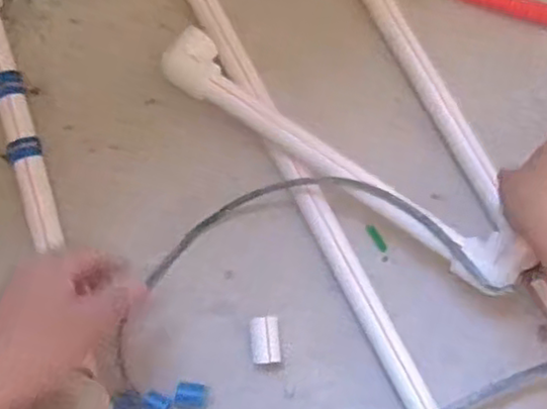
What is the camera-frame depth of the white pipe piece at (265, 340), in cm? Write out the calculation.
Edges: (262, 316), (267, 364)
Actual size across the line of sight ≈ 4.2 cm
Size in pixels = √((267 − 262)² + (364 − 316)²) = 48 px
Focal length ≈ 700 px
Distance = focal length × actual size ÷ size in pixels = 700 × 4.2 ÷ 48 = 61.2 cm
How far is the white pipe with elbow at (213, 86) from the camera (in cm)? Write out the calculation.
Edges: (170, 44), (518, 275)
Actual size across the line of sight ≈ 36.8 cm
Size in pixels = √((518 − 170)² + (275 − 44)²) = 418 px
Distance = focal length × actual size ÷ size in pixels = 700 × 36.8 ÷ 418 = 61.6 cm
